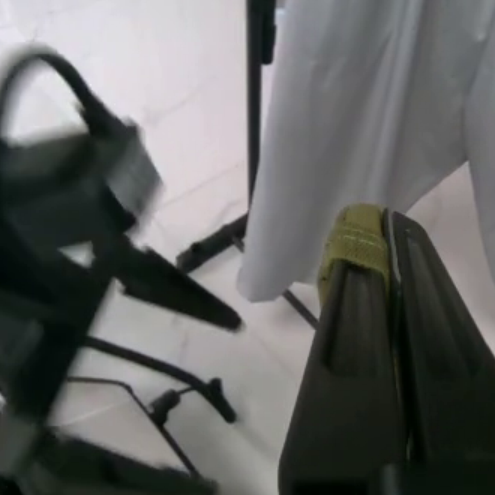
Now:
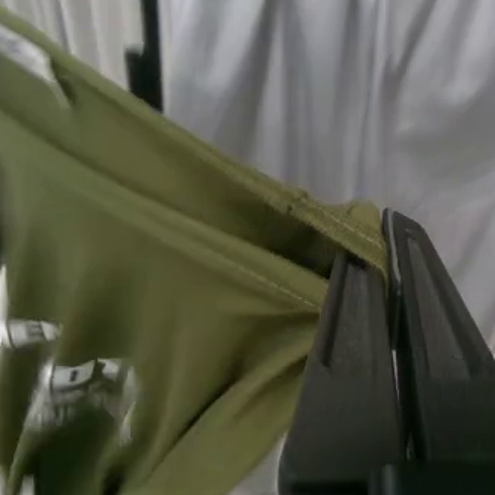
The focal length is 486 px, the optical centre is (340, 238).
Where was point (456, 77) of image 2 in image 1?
out of view
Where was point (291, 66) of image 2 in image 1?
out of view
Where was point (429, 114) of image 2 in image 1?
out of view
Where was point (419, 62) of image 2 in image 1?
out of view
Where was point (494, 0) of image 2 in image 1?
out of view
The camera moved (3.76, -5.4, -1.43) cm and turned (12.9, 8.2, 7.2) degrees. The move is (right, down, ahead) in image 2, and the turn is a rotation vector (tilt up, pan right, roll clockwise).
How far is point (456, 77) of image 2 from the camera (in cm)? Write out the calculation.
In image 1: out of view, so can't triangulate
Depth by eye ≈ 41.6 cm
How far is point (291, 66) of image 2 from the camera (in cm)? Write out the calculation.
In image 1: out of view, so can't triangulate
Depth by eye ≈ 38.3 cm
